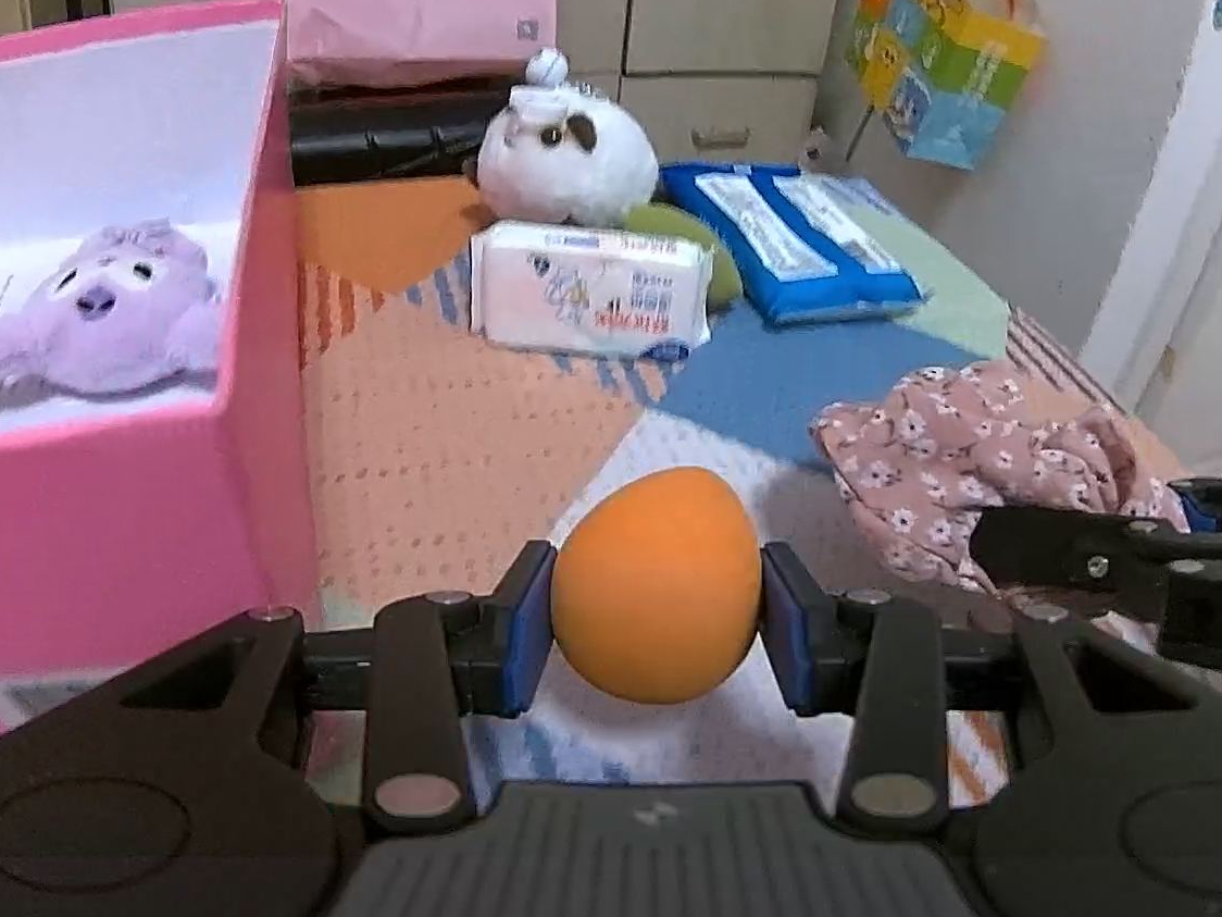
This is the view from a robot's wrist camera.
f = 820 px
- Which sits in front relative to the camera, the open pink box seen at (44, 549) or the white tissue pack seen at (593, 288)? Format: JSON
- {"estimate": "open pink box"}
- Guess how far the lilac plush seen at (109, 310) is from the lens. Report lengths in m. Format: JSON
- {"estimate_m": 0.231}
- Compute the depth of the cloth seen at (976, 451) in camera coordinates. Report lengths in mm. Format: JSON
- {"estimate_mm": 190}
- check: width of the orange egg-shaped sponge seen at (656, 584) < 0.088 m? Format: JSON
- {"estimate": true}
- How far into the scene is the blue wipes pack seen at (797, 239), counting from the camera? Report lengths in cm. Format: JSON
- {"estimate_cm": 35.8}
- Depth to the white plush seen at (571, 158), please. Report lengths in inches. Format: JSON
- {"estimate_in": 12.4}
